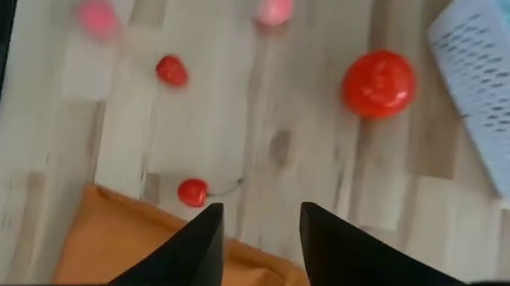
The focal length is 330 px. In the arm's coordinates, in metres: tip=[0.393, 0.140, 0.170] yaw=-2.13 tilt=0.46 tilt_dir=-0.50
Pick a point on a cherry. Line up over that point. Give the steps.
Cherry: pixel (193, 193)
Going straight down, the gripper lands at: (253, 200)
Offset right in the picture ~ -0.049 m
Offset up in the picture ~ 0.006 m
Picture right, in the arm's axes = (cos(yaw), sin(yaw)) = (cos(-2.13), sin(-2.13)) = (-0.531, -0.848)
Picture up, in the arm's axes = (-sin(yaw), cos(yaw)) = (0.848, -0.531)
Move = offset right * picture right + offset up * picture up = -0.049 * (-0.531, -0.848) + 0.006 * (0.848, -0.531) = (0.031, 0.038) m
New position = tip + move = (0.393, 0.140) + (0.031, 0.038) = (0.424, 0.178) m
Length of the move = sqrt(0.031**2 + 0.038**2) = 0.049 m
Lined up to begin with (within 0.02 m)? 0.049 >= 0.02, so no
